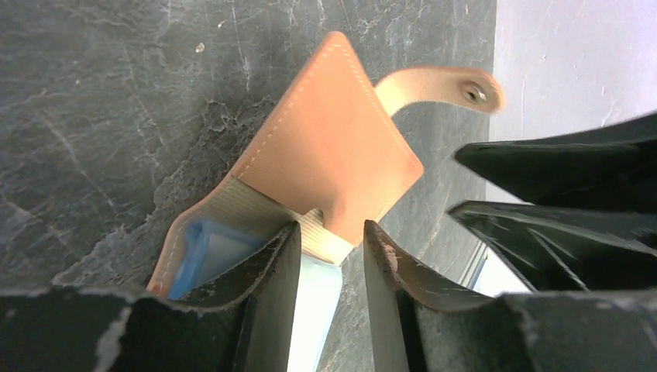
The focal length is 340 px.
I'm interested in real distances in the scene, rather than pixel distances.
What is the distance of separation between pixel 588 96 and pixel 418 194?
340 mm

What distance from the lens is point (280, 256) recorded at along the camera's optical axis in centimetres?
10.1

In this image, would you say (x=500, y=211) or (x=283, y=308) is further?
(x=500, y=211)

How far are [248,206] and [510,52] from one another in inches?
19.59

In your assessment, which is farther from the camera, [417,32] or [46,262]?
[417,32]

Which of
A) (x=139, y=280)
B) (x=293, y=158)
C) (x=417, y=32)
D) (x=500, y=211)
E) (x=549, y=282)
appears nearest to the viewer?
(x=139, y=280)

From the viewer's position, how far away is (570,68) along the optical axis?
0.446 metres

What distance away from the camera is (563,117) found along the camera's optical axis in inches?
18.53

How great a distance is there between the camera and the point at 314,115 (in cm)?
11.7

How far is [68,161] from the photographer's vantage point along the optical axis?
0.269 ft

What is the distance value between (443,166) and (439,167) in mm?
11

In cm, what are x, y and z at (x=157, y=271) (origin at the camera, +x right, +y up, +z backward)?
(-5.5, -2.6, -10.4)

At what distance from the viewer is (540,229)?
6.29 inches

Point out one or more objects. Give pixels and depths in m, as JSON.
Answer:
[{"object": "pale card", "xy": [318, 303], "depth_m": 0.165}]

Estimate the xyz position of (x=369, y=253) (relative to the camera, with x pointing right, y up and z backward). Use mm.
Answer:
(13, -24, -121)

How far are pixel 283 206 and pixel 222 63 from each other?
0.182 ft

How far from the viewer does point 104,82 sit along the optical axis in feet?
0.283

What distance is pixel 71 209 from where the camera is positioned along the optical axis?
0.084m
